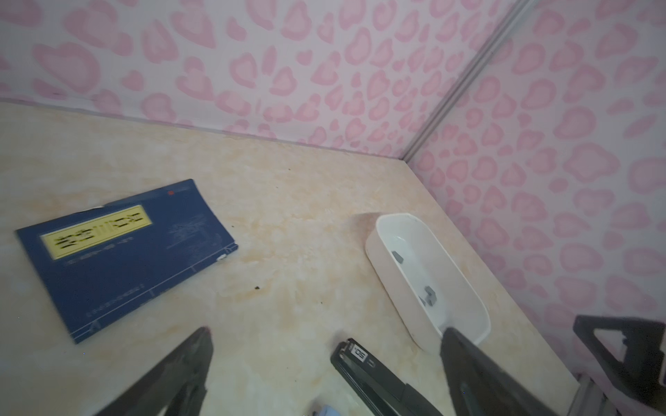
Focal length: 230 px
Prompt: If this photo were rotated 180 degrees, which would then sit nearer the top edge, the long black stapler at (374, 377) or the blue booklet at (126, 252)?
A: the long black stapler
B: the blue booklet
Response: A

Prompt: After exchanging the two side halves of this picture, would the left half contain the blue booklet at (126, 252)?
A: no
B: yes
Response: A

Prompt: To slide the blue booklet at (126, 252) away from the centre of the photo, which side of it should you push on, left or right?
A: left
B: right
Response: B

